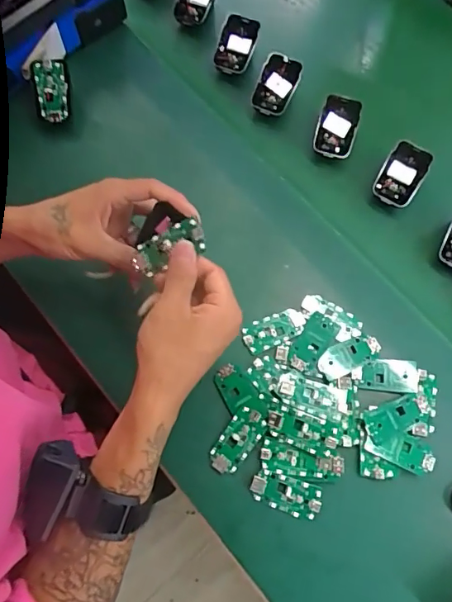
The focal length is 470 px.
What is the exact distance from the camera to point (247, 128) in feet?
1.87

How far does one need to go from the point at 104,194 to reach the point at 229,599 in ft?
3.24

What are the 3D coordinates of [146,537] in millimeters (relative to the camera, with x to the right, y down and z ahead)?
(-179, 533, 1067)

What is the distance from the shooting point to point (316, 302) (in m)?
0.49

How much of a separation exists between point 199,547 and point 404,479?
0.77m

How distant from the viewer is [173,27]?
0.61 metres

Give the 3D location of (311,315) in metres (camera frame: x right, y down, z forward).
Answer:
(0.089, 0.014, 0.487)

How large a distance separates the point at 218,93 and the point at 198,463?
0.44 meters

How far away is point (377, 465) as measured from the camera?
0.44m

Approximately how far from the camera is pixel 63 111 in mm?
545

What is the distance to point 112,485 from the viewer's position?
1.152ft

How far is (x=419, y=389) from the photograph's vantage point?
463 mm

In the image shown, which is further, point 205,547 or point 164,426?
point 205,547

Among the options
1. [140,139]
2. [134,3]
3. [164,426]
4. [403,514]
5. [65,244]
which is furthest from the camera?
[134,3]

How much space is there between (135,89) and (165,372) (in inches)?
16.00

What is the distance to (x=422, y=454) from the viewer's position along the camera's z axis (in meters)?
0.44

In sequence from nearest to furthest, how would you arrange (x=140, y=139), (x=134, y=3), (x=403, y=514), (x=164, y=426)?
(x=164, y=426) → (x=403, y=514) → (x=140, y=139) → (x=134, y=3)

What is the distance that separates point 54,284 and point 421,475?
0.41m

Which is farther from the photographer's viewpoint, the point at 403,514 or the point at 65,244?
the point at 403,514

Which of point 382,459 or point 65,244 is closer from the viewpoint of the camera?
point 65,244

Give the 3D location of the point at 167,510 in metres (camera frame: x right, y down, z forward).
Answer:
(-0.133, 0.477, 1.075)

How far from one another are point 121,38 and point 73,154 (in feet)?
0.57

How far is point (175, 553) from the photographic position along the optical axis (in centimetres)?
106.1
